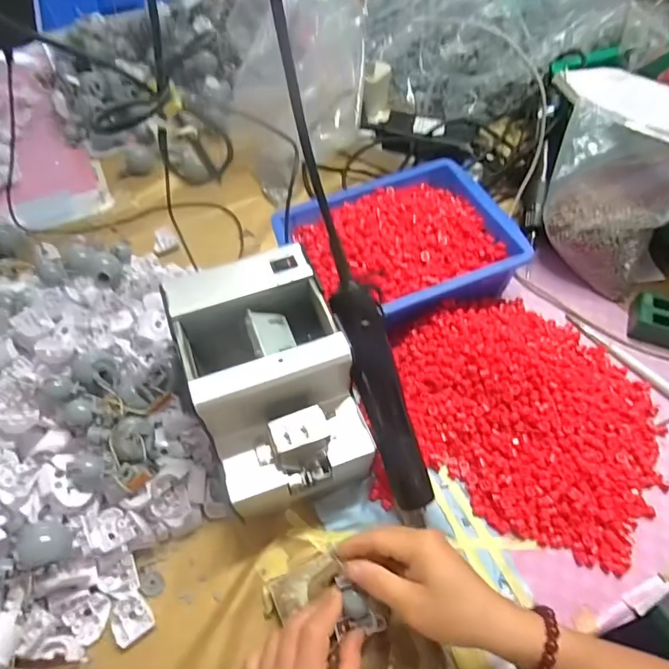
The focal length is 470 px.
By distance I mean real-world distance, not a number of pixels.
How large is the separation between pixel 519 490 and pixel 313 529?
18.9cm

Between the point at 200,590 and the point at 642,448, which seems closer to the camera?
the point at 200,590

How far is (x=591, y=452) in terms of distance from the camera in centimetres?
43.6

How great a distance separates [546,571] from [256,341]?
1.038 ft

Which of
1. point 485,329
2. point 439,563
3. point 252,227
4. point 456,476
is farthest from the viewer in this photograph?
point 252,227

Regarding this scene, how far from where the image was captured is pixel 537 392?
0.455 m

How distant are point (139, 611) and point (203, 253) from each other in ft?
1.321

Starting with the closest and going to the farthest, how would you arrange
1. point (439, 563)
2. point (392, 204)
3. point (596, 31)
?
point (439, 563) → point (392, 204) → point (596, 31)

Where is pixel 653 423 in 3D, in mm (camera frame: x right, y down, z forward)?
(315, 89, 472)

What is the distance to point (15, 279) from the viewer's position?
0.516 metres

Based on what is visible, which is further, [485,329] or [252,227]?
[252,227]

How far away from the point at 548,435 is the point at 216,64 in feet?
2.445

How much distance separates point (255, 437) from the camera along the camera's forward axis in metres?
0.380

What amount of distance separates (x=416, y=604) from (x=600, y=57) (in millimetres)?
816

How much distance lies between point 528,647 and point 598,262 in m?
0.426

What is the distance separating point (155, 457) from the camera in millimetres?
424

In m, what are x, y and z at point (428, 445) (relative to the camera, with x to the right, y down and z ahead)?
(0.090, 0.107, 0.449)

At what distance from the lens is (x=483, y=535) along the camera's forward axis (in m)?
0.416

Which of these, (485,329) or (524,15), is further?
(524,15)

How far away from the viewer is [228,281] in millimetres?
393

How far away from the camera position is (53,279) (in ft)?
1.686

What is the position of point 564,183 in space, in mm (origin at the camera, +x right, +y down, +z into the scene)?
(260, -170, 548)

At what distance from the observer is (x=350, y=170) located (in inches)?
27.58
